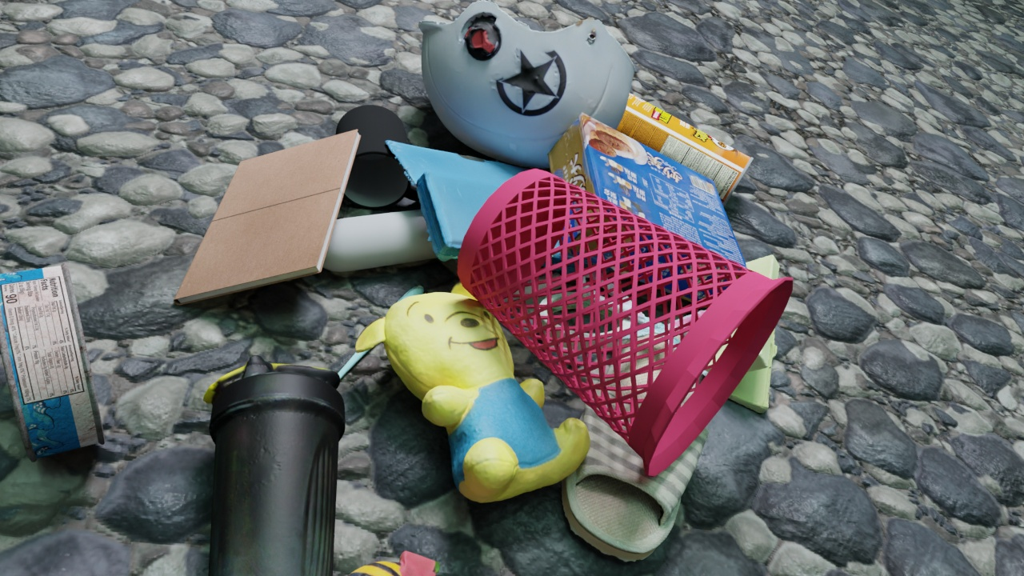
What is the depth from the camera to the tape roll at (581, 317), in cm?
74.1
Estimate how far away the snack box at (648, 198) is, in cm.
80.3
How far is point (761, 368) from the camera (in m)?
0.765
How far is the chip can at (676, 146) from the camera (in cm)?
100.9
